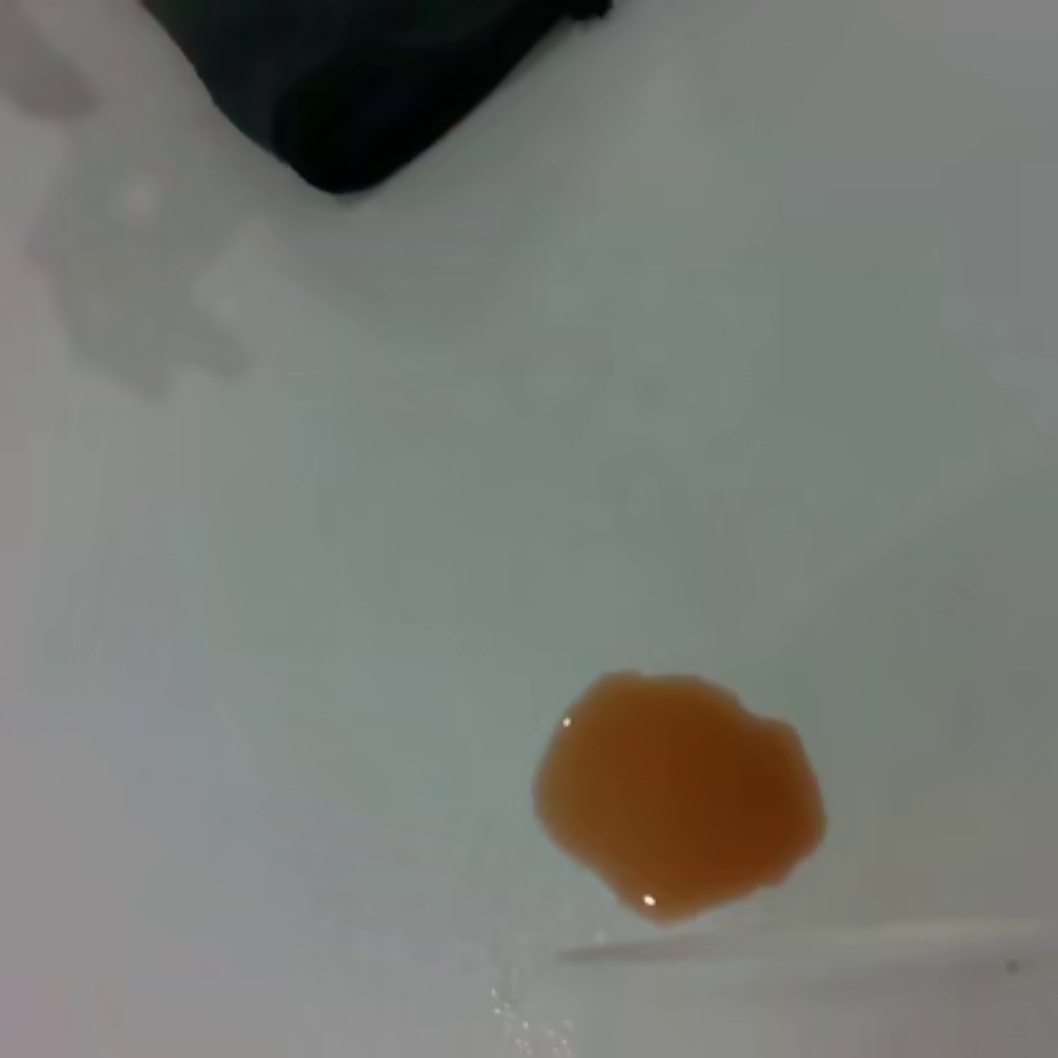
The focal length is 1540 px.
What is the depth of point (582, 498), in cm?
28.2
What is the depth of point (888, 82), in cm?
29.2
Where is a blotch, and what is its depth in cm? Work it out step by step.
Pixel: (676, 791)
Edge pixels: (578, 702), (781, 880)
Apparent size = sqrt((781 - 578)^2 + (880 - 702)^2) = 270 px
Real size: about 4.7 cm
Depth = focal length * real size / apparent size = 1540 * 4.7 / 270 = 26.8 cm
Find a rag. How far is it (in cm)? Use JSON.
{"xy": [373, 75], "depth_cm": 28.6}
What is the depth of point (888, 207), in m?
0.286
